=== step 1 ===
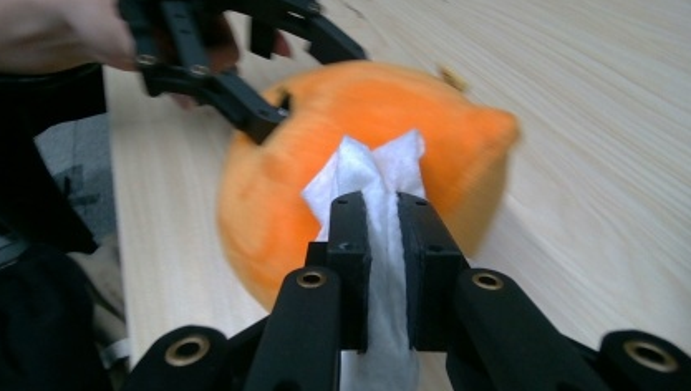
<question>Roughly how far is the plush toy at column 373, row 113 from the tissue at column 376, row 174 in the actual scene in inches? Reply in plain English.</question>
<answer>The direct distance between the plush toy at column 373, row 113 and the tissue at column 376, row 174 works out to 2.1 inches.</answer>
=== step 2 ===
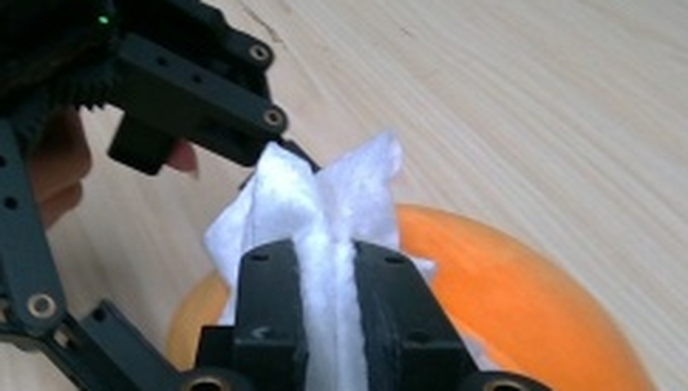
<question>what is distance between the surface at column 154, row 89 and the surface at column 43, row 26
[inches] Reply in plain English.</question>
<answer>The surface at column 154, row 89 and the surface at column 43, row 26 sit about 1.2 inches from each other.</answer>
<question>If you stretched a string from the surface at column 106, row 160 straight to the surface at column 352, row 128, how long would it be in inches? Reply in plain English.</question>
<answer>The segment joining the surface at column 106, row 160 and the surface at column 352, row 128 has a length of 5.1 inches.</answer>
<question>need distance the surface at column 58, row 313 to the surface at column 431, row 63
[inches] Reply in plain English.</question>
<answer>A string stretched from the surface at column 58, row 313 to the surface at column 431, row 63 would measure 12.4 inches.</answer>
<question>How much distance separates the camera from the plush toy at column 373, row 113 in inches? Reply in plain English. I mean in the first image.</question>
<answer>The distance from the camera to the plush toy at column 373, row 113 is 5.6 inches.</answer>
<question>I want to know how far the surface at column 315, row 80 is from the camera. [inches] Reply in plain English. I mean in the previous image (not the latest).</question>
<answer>Looking through the camera, the surface at column 315, row 80 is about 6.4 inches away.</answer>
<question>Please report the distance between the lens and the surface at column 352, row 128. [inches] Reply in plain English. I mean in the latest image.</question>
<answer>The z-distance from the camera to the surface at column 352, row 128 is 13.4 inches.</answer>
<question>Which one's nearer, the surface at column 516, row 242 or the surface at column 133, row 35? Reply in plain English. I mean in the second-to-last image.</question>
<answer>Of the surface at column 516, row 242 and the surface at column 133, row 35, nearest the camera position is the surface at column 133, row 35.</answer>
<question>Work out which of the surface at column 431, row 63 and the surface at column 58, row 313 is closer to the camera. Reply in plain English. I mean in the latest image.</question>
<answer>Between the surface at column 431, row 63 and the surface at column 58, row 313, the one that comes first in depth is the surface at column 58, row 313.</answer>
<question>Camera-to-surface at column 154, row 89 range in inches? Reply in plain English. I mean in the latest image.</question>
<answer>Looking through the camera, the surface at column 154, row 89 is about 6.2 inches away.</answer>
